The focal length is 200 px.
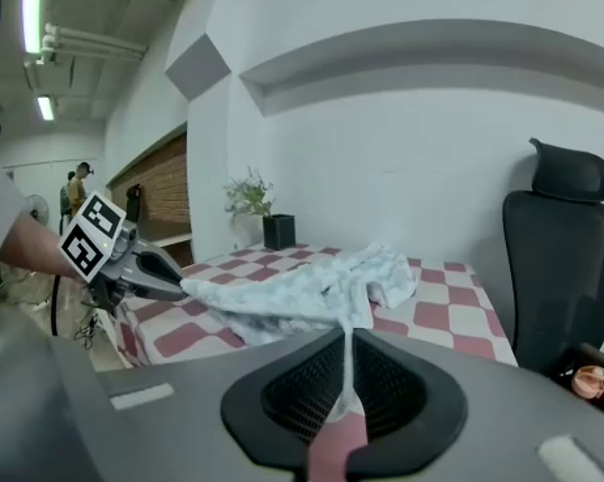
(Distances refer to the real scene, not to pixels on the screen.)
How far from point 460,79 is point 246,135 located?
85.4cm

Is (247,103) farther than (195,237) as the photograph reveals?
No

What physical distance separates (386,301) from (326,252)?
349 mm

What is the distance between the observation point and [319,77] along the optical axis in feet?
2.153

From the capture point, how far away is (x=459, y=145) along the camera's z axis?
0.443 m

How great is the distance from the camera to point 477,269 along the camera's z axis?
48.3cm

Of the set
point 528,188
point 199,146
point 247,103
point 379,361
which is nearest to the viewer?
point 379,361

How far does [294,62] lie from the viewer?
1.979 feet

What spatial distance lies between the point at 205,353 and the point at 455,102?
87.2 centimetres

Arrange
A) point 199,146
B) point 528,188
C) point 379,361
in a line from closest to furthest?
point 379,361 → point 528,188 → point 199,146

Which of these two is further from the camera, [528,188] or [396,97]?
[396,97]

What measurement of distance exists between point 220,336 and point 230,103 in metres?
0.842

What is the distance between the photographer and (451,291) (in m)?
0.349

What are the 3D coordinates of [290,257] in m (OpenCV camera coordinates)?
(-0.037, 0.055, 0.648)

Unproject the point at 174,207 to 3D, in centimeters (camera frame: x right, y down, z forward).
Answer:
(-114.7, -28.8, 167.3)

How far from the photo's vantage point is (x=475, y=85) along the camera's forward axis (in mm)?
356

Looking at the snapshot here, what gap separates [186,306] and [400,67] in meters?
0.925

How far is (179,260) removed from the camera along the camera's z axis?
5.912ft

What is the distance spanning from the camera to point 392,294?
0.358 metres

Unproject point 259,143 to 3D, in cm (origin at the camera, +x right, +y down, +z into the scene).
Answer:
(-21.0, -44.8, 86.8)

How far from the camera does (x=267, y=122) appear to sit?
33.57 inches

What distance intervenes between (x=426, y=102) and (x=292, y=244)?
0.700 m

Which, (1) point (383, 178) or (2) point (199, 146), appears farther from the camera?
(2) point (199, 146)
